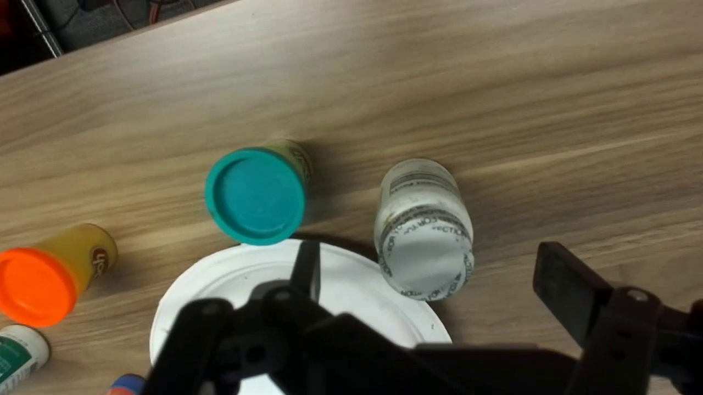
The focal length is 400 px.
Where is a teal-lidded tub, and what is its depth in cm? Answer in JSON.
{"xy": [257, 197], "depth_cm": 20.1}
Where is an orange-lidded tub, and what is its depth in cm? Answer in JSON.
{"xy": [65, 269], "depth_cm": 23.4}
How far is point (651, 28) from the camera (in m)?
0.200
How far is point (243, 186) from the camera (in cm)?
20.0
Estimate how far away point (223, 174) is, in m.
0.197
